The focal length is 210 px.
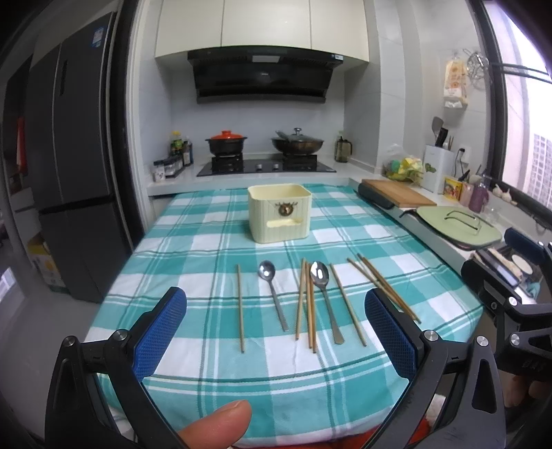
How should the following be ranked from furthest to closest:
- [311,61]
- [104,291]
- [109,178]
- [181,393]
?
[104,291], [311,61], [109,178], [181,393]

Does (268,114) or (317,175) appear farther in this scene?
(268,114)

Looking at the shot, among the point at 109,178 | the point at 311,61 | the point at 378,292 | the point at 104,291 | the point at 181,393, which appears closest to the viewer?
the point at 378,292

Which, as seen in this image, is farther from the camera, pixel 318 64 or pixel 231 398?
pixel 318 64

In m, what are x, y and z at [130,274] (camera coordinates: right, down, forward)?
(-0.346, 0.111, 0.422)

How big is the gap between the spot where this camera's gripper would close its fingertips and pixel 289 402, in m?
0.204

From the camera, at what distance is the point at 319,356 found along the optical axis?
270 millimetres

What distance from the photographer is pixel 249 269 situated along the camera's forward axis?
0.469m

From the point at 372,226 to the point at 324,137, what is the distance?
1.055 meters

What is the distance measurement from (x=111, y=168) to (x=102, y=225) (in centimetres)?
32.7

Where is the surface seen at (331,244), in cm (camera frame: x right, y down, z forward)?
(15.5, 4.2, 56.4)

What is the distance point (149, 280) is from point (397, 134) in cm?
136.1

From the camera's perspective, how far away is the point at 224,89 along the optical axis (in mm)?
1132

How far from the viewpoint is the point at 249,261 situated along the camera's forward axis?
49.5 centimetres

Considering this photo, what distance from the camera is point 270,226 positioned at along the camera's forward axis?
54.7cm

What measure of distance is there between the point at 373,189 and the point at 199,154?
1174 millimetres

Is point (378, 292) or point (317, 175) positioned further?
point (317, 175)

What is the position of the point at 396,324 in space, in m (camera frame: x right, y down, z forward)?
(0.053, 0.041, 0.074)

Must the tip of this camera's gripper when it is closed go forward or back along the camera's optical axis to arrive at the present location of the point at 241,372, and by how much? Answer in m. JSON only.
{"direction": "forward", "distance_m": 0.117}

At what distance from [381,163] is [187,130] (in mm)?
1299

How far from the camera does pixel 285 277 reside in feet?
1.455

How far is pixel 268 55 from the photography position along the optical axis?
0.883m

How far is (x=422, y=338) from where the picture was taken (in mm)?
62

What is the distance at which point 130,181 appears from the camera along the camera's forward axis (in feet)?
2.630

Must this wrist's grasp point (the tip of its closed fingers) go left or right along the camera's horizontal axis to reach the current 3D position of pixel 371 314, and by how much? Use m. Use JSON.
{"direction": "right", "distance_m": 0.052}

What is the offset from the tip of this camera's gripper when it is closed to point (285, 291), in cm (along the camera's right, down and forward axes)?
(2.2, 8.8, 27.3)

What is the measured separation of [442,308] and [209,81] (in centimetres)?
149.0
